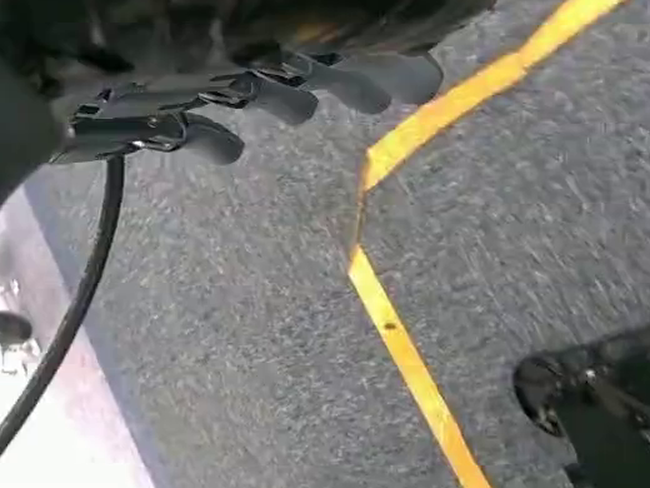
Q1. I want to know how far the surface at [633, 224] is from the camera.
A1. Seen from the camera, the surface at [633, 224] lies at a depth of 58.9cm.

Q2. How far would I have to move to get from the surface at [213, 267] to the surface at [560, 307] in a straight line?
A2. distance from the surface at [213, 267] to the surface at [560, 307] is roughly 64.9cm

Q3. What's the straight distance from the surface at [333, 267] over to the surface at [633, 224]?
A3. The real-world distance between the surface at [333, 267] and the surface at [633, 224] is approximately 42.6cm.

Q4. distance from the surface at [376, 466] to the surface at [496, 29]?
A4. The real-world distance between the surface at [376, 466] and the surface at [496, 29] is approximately 70.3cm.

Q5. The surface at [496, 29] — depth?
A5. Measured from the camera, the surface at [496, 29] is 61.7cm away.

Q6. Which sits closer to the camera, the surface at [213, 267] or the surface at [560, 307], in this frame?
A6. Of the surface at [213, 267] and the surface at [560, 307], the camera is closer to the surface at [560, 307].

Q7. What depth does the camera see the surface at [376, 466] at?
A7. The estimated depth of the surface at [376, 466] from the camera is 93.4cm.

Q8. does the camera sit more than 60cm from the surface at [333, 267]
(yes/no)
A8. yes

